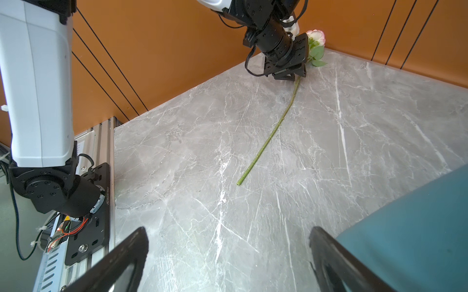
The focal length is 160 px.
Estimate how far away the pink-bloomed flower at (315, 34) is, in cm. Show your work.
Physical span ≈ 5.9 cm
Opposite edges: (308, 30), (325, 40)
Apparent span = sqrt((325 - 308)^2 + (40 - 30)^2) = 20 px
Depth = focal length * physical span / apparent span = 160 * 5.9 / 20 = 47.2 cm
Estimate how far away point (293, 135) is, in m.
0.35
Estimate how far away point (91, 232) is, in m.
0.30
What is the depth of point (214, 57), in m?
0.62
